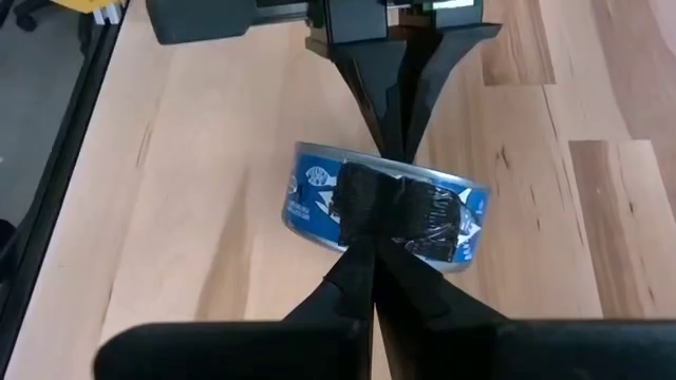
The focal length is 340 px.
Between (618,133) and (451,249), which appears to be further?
(618,133)

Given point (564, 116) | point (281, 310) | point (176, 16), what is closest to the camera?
point (176, 16)

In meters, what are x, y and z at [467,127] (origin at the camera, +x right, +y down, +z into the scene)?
(0.075, -0.039, 0.208)

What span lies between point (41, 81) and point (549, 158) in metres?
1.855

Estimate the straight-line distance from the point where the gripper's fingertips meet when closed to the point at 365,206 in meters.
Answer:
0.016

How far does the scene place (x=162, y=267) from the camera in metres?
0.199

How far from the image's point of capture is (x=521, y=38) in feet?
0.741

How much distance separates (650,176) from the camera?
0.611 feet

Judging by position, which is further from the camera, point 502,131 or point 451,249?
point 502,131

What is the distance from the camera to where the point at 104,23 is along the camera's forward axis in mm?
275

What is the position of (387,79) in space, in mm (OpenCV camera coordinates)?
(18, -46, 142)

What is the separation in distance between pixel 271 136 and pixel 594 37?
0.218 meters

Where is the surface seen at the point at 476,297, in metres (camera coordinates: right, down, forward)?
(0.068, 0.054, 0.175)

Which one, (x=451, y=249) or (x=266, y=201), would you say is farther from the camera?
(x=266, y=201)

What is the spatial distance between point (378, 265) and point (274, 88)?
18.2 centimetres

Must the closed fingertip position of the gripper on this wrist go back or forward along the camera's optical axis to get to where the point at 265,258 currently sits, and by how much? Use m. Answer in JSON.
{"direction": "forward", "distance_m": 0.085}

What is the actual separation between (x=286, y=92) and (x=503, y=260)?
0.553 ft

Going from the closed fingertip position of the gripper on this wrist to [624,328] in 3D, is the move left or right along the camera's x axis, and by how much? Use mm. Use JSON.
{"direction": "right", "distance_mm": 18}

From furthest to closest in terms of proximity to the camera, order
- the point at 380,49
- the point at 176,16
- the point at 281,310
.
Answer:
1. the point at 281,310
2. the point at 380,49
3. the point at 176,16

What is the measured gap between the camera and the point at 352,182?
0.385 ft

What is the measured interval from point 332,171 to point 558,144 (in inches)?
5.99

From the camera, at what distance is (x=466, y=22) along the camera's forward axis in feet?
0.451

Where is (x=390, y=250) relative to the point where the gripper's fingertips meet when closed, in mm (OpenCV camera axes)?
(2, -2, -17)

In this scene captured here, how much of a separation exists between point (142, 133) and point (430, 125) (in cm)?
19.3

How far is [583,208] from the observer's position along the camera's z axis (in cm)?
18.4

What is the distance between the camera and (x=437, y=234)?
0.119 metres

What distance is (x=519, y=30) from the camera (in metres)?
0.228
